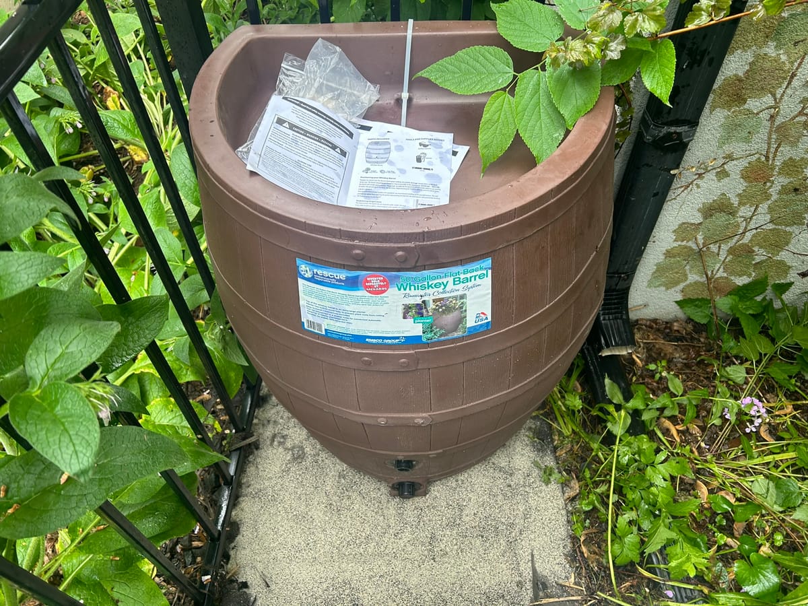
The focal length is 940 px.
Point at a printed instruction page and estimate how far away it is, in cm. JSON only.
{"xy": [352, 158], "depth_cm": 150.4}
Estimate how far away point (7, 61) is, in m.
1.034
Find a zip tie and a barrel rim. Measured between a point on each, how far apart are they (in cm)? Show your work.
Zip tie: pixel (407, 72), depth ≈ 152.7 cm
Barrel rim: pixel (357, 218), depth ≈ 119.6 cm
Gap across the image ≈ 27.6 cm
Depth gap = 152.7 - 119.6 = 33.1 cm
Straight-line distance = sqrt(gap across the image^2 + depth gap^2) = sqrt(27.6^2 + 33.1^2) = 43.1 cm
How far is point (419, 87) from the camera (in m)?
1.574
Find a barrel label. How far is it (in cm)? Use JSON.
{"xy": [394, 302], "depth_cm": 124.4}
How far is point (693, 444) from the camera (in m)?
1.885
